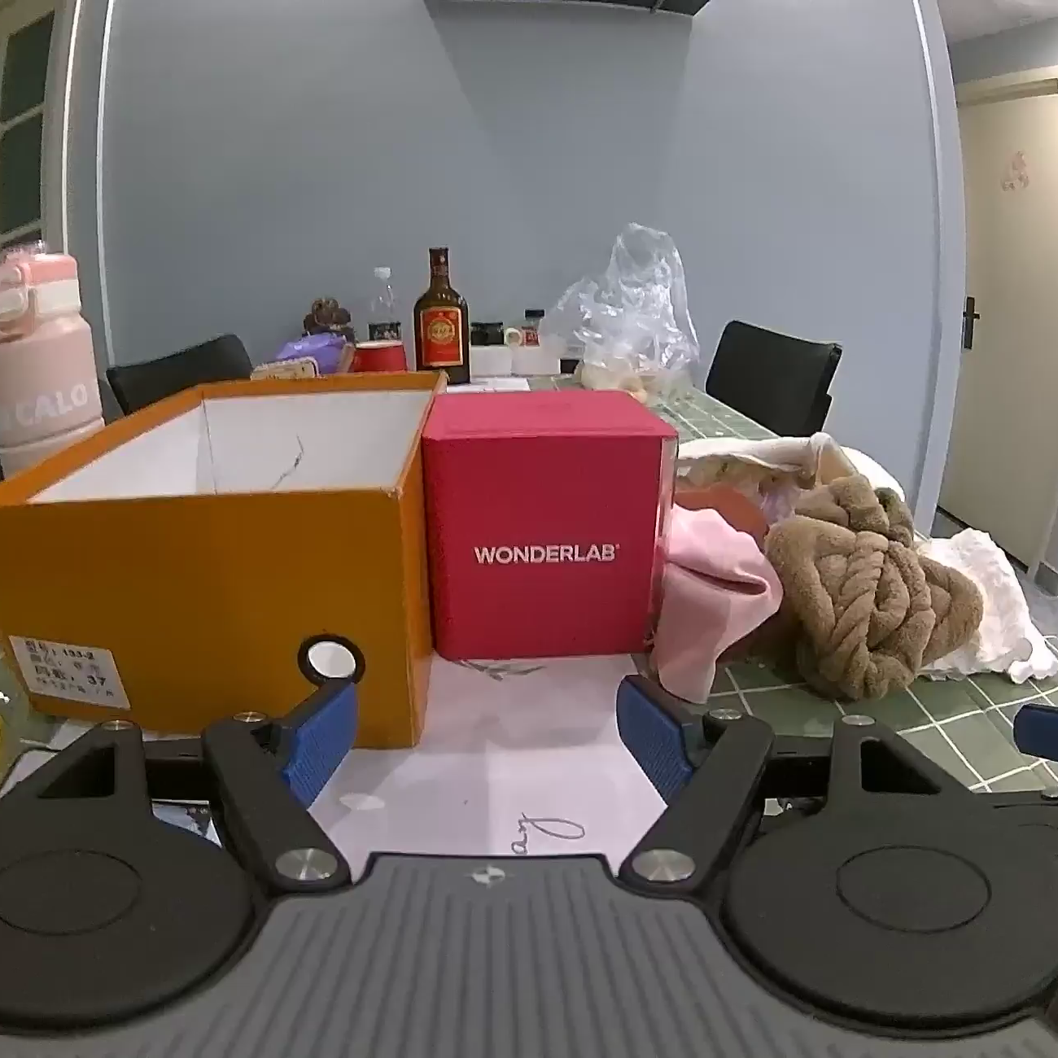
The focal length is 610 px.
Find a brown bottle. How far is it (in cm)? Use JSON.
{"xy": [441, 325], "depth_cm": 99.5}
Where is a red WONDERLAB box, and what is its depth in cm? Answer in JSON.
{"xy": [549, 494], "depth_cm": 25.9}
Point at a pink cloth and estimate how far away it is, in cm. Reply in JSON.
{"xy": [721, 589], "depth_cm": 26.5}
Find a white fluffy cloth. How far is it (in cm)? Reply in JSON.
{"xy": [1006, 644], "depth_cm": 23.5}
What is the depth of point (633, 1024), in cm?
3.8
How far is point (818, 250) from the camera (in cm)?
110.9
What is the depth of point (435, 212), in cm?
107.1
